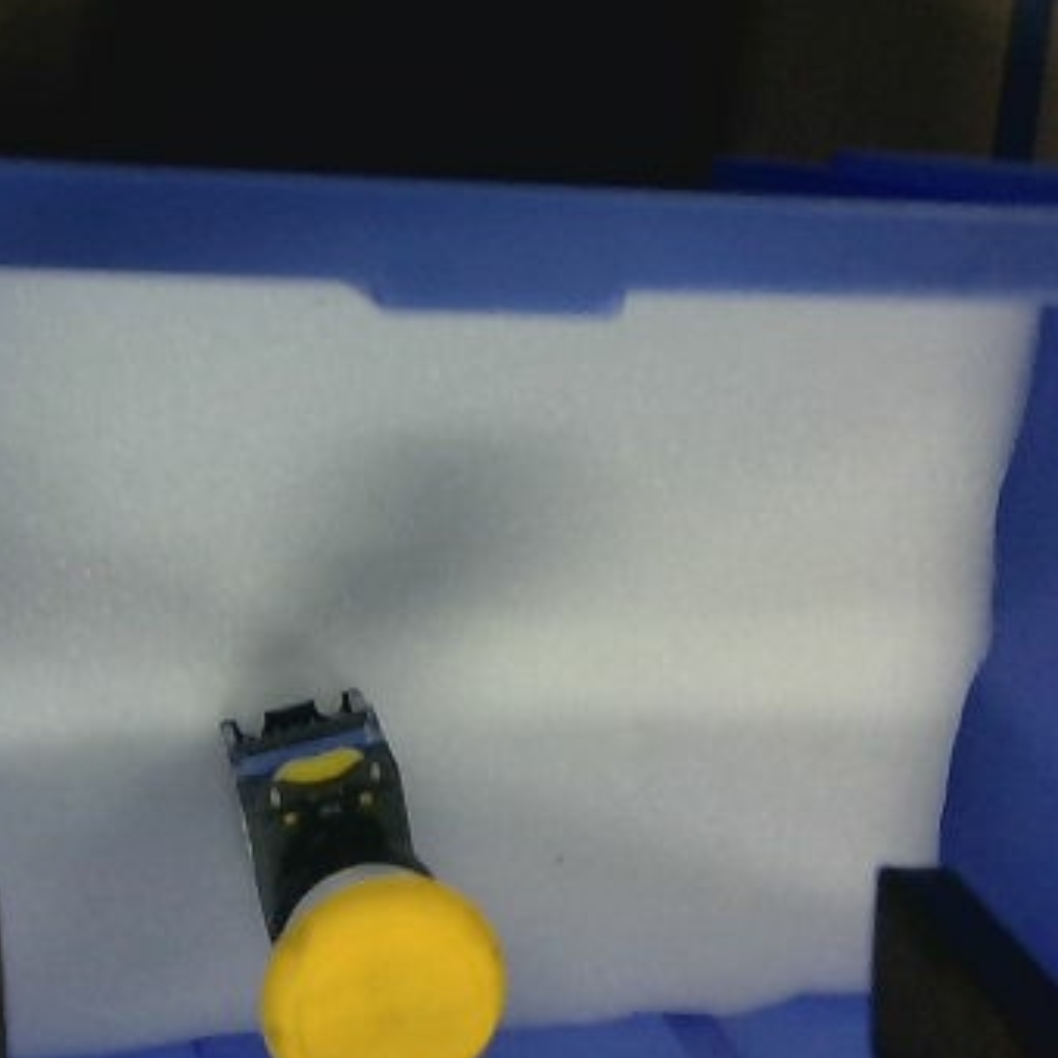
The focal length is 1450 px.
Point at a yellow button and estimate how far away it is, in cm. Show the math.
Location: (387, 978)
Edge pixels: (278, 940), (487, 1045)
Span in pixels = √((487 − 278)² + (1045 − 940)²) = 234 px
Actual span ≈ 3.8 cm
Depth = focal length × actual span ÷ span in pixels = 1450 × 3.8 ÷ 234 = 23.5 cm
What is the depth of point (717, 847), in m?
0.32
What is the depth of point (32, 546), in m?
0.28
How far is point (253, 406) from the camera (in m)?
0.28
